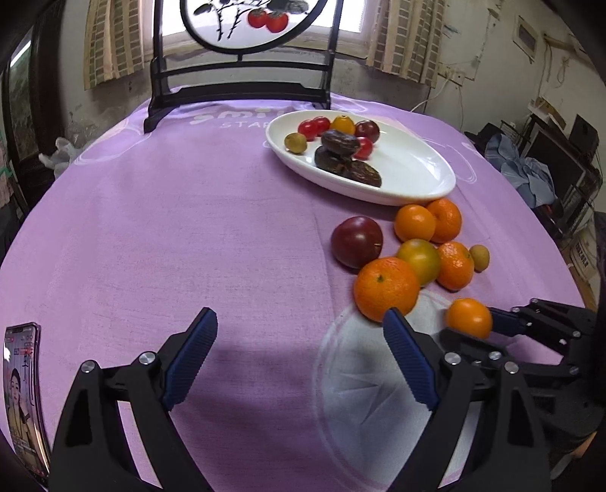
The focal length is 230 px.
Question: In the actual world, point (484,183) is how far from point (286,202)?
Answer: ~15.0 inches

Question: What is the distance between the camera and point (180,83)?
Answer: ~30.3 inches

Question: Tell me the distance between point (180,83) and point (219,221).
Answer: ~41.4 inches

Question: Is it the case that point (484,183) lies farther from the camera than point (453,232)? (Y/N)
Answer: Y

Question: distance point (171,378) and point (179,321)
Answer: ~3.2 inches

